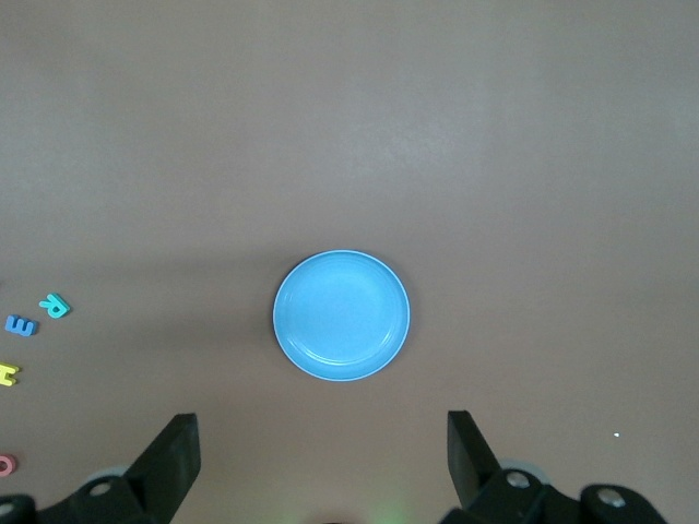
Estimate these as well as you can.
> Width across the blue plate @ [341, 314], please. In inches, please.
About 7.8 in, judging by the image.
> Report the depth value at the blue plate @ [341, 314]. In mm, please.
628 mm, roughly.
